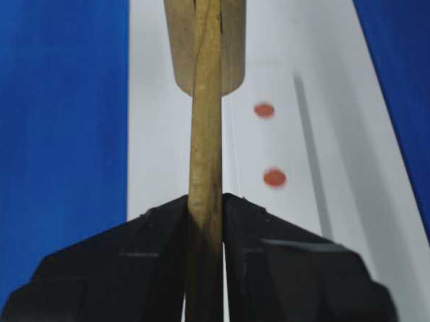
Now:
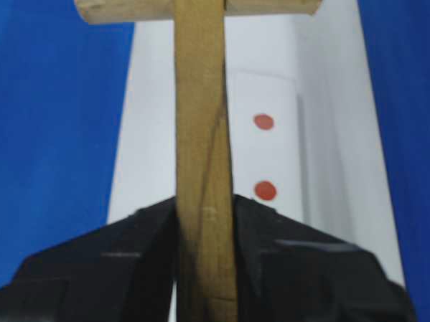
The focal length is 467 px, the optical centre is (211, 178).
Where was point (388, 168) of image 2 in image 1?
[398, 137]
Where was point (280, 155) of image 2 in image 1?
[284, 141]
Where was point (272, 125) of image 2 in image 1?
[273, 113]
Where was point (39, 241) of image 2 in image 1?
hidden
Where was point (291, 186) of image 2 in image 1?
[299, 169]
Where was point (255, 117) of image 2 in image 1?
[255, 106]
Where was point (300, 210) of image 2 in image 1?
[312, 193]
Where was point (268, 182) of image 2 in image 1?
[276, 168]
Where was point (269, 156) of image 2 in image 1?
[274, 143]
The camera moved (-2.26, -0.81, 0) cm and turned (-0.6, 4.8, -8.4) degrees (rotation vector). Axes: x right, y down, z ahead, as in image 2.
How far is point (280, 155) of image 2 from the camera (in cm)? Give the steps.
In image 1: (284, 141)
Lens distortion: small
With the camera's turn undone = (284, 141) rotated by (0.6, -4.8, 8.4) degrees = (249, 145)
Parallax in x = 249 - 280 = -31 px
Pixels from centre = 249 - 211 = 38 px
Depth = (focal length × move right - pixels from centre × move ahead) / parallax = (467 × (-2.26) - 38 × 0) / (-31) = (-1055.42 - 0) / (-31) = -1055.42 / (-31) = 34.0 cm
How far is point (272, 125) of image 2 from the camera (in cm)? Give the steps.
In image 1: (273, 113)
Lens distortion: small
With the camera's turn undone = (273, 113) rotated by (0.6, -4.8, 8.4) degrees = (243, 115)
Parallax in x = 243 - 272 = -29 px
Pixels from centre = 243 - 211 = 32 px
Depth = (focal length × move right - pixels from centre × move ahead) / parallax = (467 × (-2.26) - 32 × 0) / (-29) = (-1055.42 - 0) / (-29) = -1055.42 / (-29) = 36.4 cm
